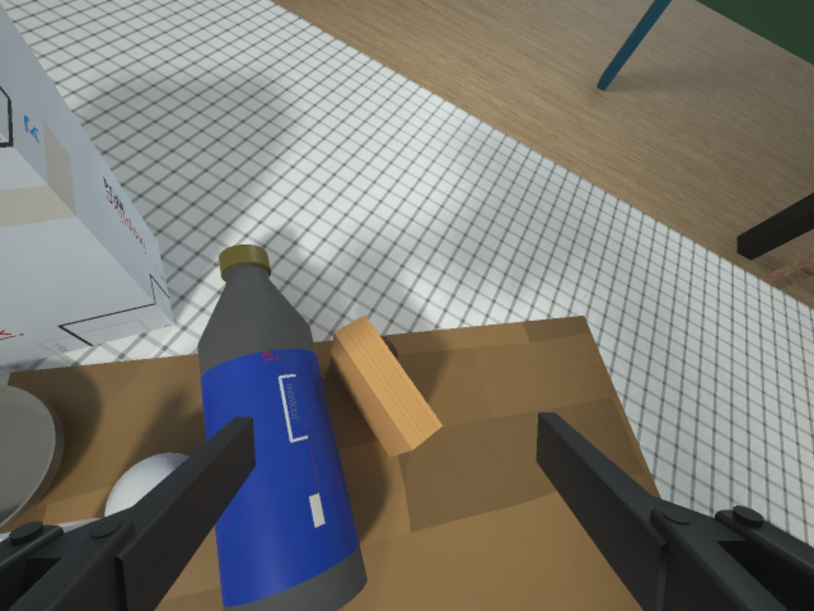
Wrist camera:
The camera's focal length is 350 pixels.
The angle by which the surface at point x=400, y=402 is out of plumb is 90 deg.
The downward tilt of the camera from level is 61 deg.
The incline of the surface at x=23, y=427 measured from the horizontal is 0 deg.
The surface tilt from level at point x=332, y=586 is 29 deg.
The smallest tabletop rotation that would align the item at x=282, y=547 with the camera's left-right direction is 72 deg.
